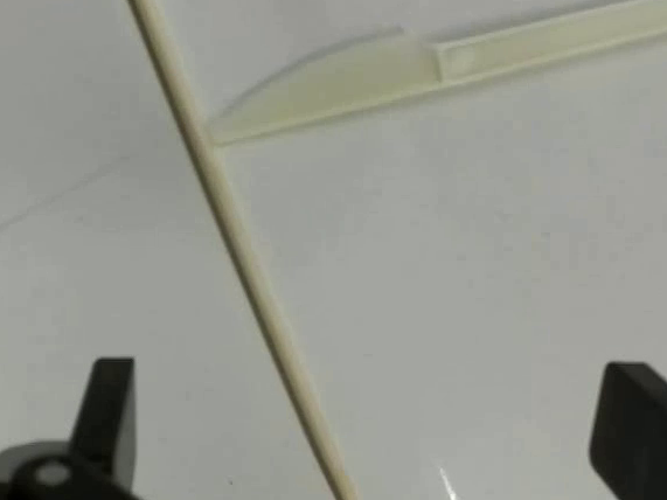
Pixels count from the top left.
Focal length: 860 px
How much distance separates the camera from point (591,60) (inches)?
9.7 in, roughly.
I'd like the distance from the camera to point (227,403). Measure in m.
Roughly 0.254 m from the viewpoint.
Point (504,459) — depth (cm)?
Around 25.8 cm.
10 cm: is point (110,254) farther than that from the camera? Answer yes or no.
Yes
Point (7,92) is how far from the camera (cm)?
Maybe 24.2 cm.
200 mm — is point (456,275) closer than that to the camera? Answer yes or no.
No
